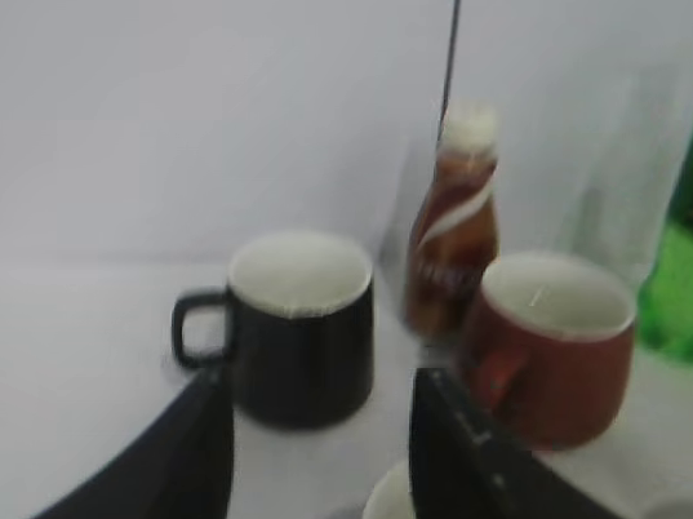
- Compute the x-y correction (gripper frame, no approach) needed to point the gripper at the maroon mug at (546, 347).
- Right by 11.7 centimeters and down by 8.7 centimeters
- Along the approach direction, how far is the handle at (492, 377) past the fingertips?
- About 17.3 centimeters
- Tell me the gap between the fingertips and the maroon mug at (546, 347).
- About 23.1 centimeters
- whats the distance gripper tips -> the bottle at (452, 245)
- About 29.5 centimeters
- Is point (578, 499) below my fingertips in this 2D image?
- Yes
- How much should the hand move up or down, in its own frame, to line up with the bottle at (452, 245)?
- Down by 6.9 centimeters
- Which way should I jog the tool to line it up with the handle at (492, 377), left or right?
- Right
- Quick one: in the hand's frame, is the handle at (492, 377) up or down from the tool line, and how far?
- Down by 10.0 centimeters
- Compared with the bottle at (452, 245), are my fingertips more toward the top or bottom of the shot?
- Bottom
